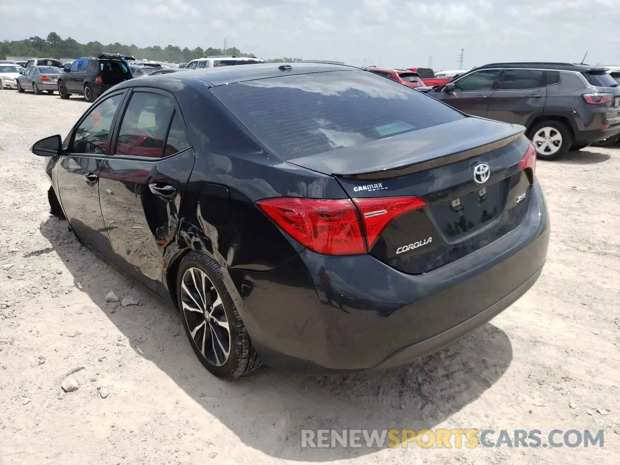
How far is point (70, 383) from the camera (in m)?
2.84
